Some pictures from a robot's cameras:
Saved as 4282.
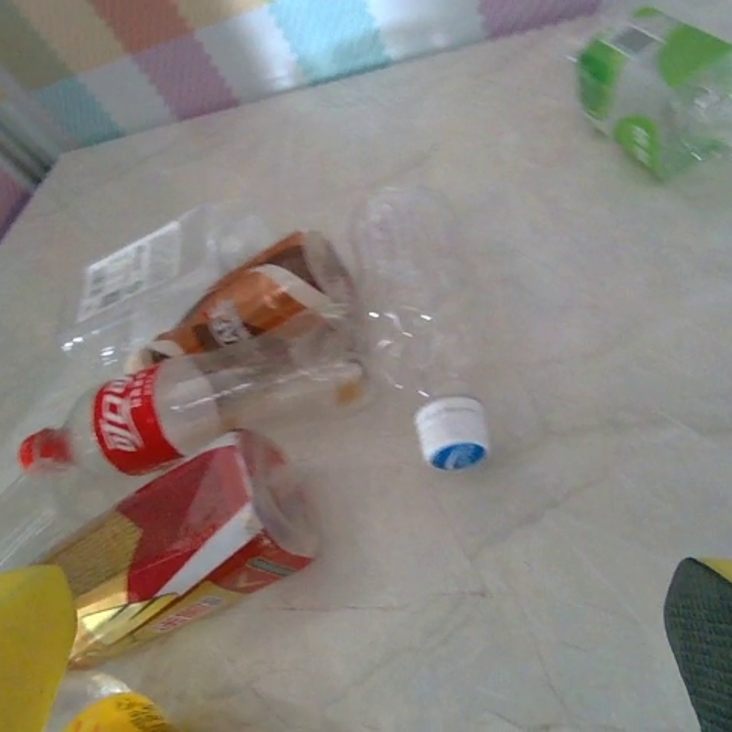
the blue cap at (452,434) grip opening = 30 mm.
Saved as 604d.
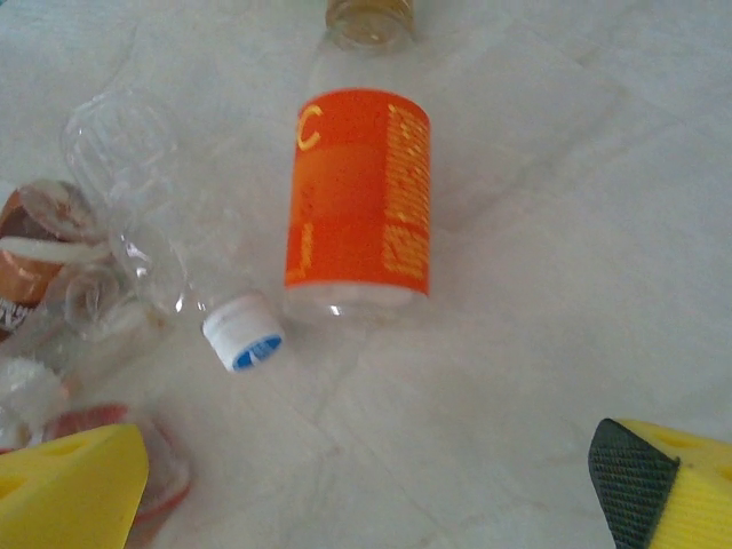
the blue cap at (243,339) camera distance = 189 mm.
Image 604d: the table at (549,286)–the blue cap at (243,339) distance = 130 mm.
